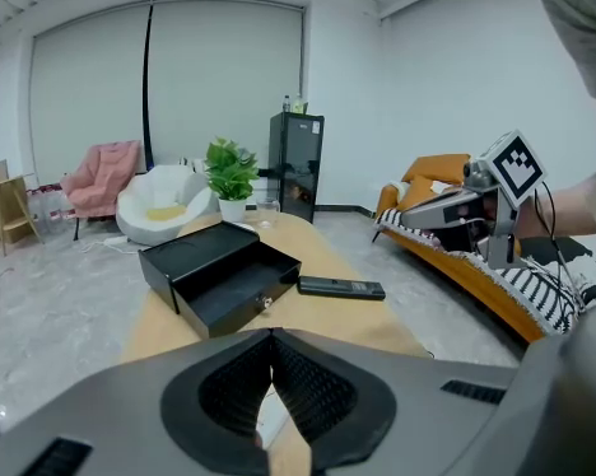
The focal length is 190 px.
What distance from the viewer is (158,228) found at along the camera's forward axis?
123.3 centimetres

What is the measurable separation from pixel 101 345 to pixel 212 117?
2.200 m

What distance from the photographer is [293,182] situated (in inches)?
67.18

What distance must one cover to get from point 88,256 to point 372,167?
126.02 inches

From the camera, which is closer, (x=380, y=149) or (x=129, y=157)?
(x=129, y=157)

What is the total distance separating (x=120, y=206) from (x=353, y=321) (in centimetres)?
179.5

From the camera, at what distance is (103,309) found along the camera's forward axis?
2.157 ft

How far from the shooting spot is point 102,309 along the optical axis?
653 mm

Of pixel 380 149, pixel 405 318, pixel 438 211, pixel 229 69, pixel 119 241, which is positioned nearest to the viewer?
pixel 438 211

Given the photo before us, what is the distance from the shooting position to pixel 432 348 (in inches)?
31.55

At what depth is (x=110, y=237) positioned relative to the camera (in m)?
1.249

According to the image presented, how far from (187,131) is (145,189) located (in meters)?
0.818

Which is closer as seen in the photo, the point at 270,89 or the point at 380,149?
the point at 270,89

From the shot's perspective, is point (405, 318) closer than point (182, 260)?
No

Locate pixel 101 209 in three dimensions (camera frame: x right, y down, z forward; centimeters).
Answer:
(-165.2, -25.0, 112.8)

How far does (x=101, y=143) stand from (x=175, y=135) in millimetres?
898

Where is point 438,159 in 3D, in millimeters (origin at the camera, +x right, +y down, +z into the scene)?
(1249, -671, 1476)

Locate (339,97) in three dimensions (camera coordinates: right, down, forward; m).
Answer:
(0.525, -1.620, 1.956)

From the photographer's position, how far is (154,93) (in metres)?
1.416

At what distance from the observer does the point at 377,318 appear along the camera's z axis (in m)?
0.366

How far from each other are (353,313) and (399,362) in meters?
0.326

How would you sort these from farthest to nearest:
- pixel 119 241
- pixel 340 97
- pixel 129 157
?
pixel 340 97 → pixel 129 157 → pixel 119 241

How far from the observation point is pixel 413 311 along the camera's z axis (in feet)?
3.390
